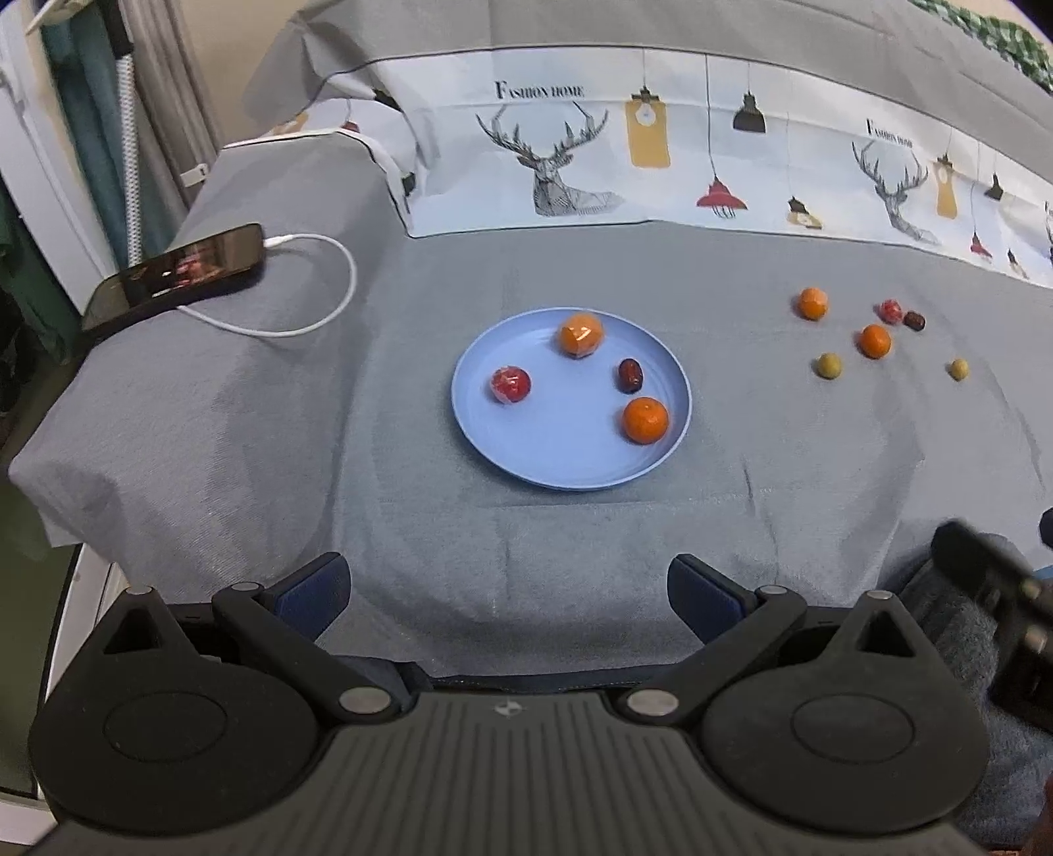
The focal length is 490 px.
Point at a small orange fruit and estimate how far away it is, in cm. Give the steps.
Location: (645, 417)
Edges: (645, 397), (645, 444)
Span in the image = 444 - 397 = 47 px
Real span ≈ 3.7 cm
Distance from the camera = focal length * real span / span in the image = 490 * 3.7 / 47 = 38.6 cm
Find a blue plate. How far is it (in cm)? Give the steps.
Location: (561, 438)
Edges: (451, 386), (691, 411)
Span in the image = sqrt((691 - 451)^2 + (411 - 386)^2) = 241 px
Real span ≈ 19.6 cm
Distance from the camera = focal length * real span / span in the image = 490 * 19.6 / 241 = 39.9 cm
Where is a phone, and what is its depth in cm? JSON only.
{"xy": [224, 263], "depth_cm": 29.4}
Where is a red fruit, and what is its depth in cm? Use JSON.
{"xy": [510, 384], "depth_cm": 39.8}
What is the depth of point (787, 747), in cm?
4.5
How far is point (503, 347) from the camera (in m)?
0.44
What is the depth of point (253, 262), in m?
0.29
